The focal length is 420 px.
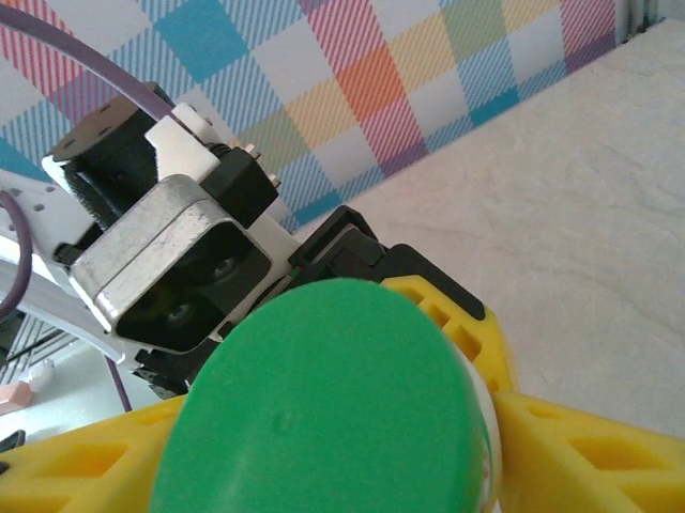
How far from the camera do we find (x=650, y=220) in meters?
0.424

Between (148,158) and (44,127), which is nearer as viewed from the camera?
(148,158)

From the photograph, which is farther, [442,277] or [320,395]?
[442,277]

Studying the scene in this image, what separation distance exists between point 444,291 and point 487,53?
0.644m

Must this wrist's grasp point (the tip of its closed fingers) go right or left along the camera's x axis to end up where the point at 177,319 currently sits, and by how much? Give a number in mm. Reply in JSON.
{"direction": "left", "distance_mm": 46}

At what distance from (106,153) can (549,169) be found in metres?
0.516

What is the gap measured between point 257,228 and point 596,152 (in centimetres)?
52.1

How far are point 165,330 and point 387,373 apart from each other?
0.243 feet

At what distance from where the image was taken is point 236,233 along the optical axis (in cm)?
11.2

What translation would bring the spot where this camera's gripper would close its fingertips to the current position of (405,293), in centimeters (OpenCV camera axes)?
(2.1, -2.3, 5.0)

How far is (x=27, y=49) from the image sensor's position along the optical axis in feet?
1.630

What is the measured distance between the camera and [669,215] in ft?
1.372

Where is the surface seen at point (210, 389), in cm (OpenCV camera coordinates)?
(-2.2, 2.3, 7.2)

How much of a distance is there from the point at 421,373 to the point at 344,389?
12 mm

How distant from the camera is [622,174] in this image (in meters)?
0.474

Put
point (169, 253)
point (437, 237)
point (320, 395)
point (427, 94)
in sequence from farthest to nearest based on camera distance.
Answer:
point (427, 94), point (437, 237), point (169, 253), point (320, 395)

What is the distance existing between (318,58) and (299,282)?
528 mm

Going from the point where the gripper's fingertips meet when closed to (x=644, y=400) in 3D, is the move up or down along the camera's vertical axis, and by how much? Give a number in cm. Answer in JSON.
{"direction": "down", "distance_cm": 7.8}

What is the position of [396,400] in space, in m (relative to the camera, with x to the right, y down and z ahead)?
(0.009, 0.021, 0.063)

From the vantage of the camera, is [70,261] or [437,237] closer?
[70,261]

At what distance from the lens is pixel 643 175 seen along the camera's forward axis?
460 millimetres

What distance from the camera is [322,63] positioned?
60.3cm

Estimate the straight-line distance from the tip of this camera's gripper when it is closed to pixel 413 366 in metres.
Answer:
0.034

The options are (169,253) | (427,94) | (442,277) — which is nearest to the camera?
(169,253)

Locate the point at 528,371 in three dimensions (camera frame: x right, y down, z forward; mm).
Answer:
(175, 104, 384)

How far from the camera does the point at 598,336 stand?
0.376 meters

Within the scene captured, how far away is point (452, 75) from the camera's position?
0.662 metres
